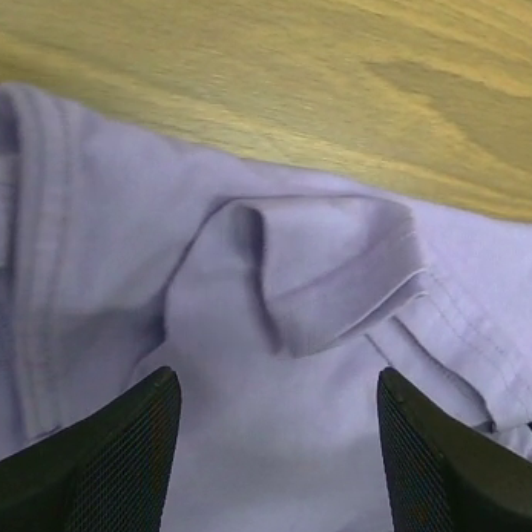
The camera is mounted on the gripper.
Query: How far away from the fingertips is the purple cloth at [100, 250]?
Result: 0.055 m
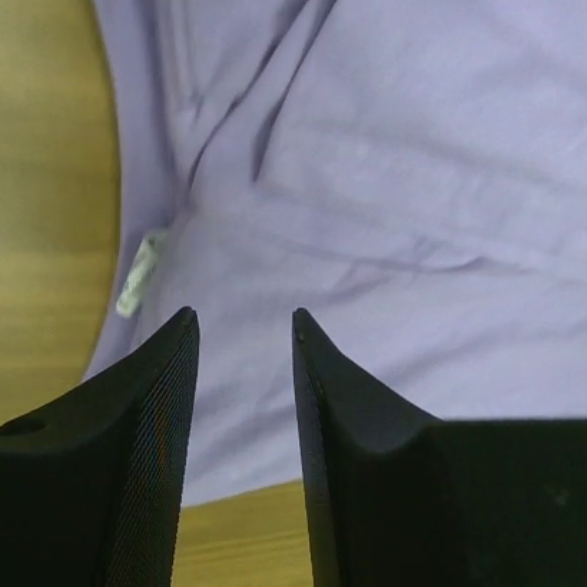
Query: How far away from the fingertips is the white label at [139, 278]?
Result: 0.057 m
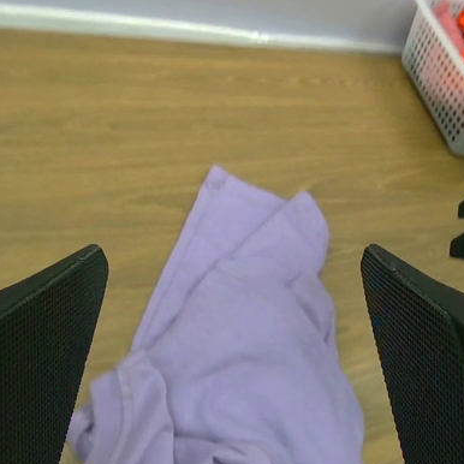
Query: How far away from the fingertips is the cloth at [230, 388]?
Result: 0.228 m
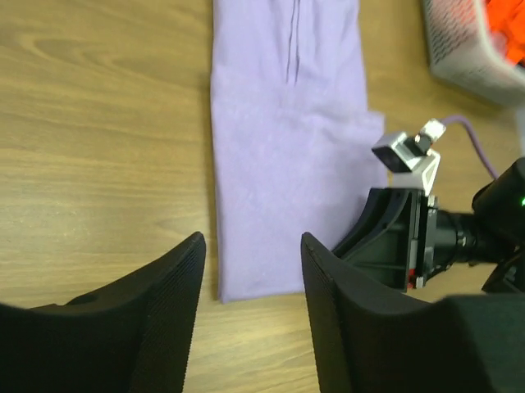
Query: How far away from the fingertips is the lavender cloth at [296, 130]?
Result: 0.233 m
